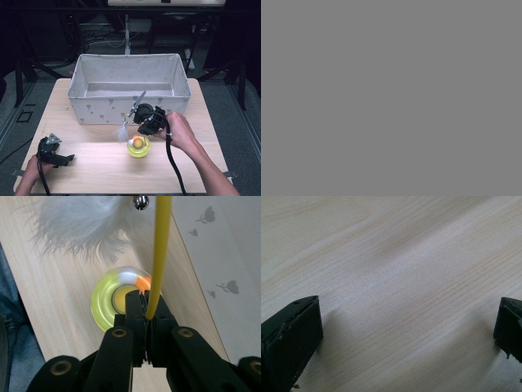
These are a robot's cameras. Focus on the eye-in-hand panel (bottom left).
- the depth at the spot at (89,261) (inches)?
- Looks like 11.5in.
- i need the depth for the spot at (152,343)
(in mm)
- Depth: 84mm.
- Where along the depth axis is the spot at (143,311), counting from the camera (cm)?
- Roughly 9.3cm.
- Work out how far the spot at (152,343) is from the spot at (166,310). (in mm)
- Somewhere around 18mm.
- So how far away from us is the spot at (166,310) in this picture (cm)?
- It's 8.9cm away.
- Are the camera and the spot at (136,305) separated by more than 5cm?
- yes
